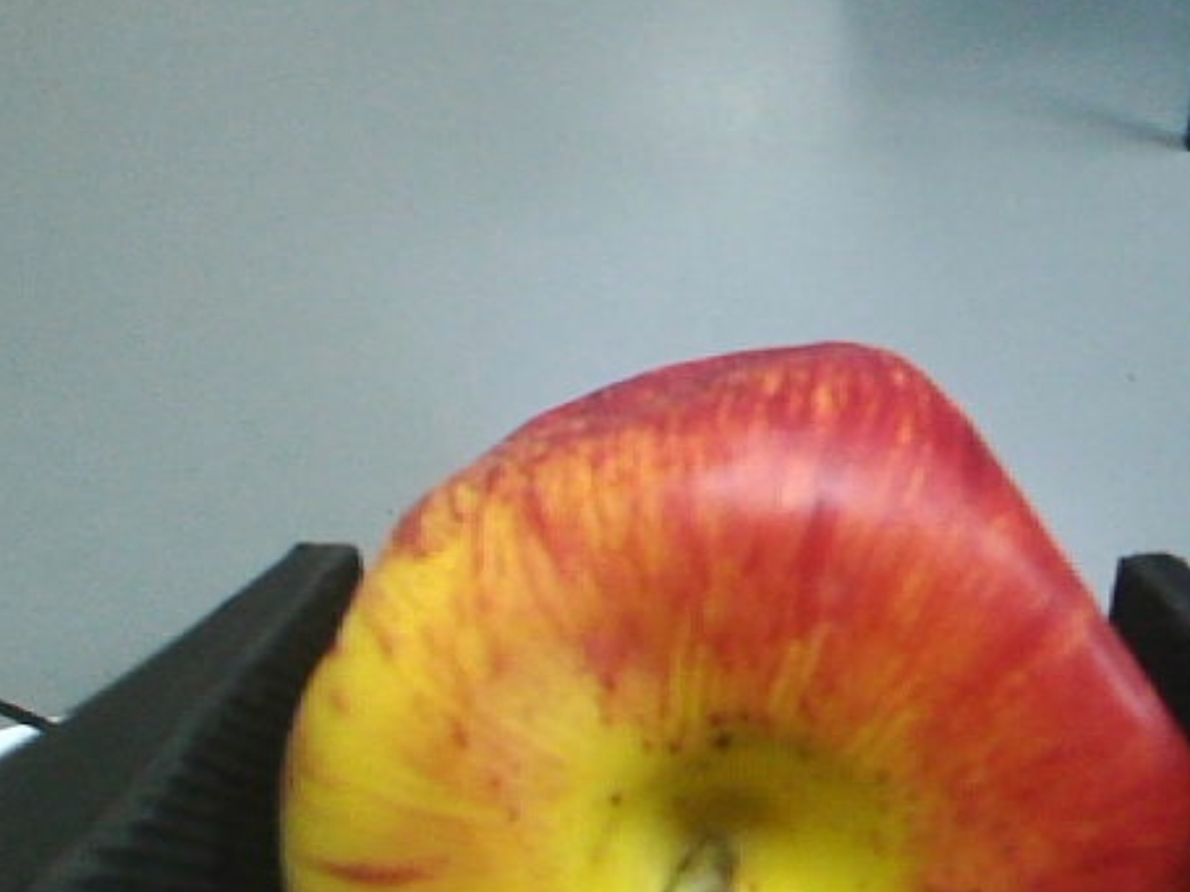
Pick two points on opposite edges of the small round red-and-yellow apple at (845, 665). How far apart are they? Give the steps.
Physical span ≈ 6.4 cm
Edge pixels: (320, 665), (1136, 665)
Apparent span = 1136 − 320 = 816 px
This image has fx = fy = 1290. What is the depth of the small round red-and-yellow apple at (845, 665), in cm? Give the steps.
Depth = focal length × physical span ÷ apparent span = 1290 × 6.4 ÷ 816 = 10.1 cm
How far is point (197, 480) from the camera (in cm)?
123.5
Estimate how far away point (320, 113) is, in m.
1.396
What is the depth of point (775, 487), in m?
0.101
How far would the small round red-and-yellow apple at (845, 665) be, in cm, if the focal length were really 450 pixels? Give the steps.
Depth = focal length × physical span ÷ apparent span = 450 × 6.4 ÷ 816 = 3.5 cm
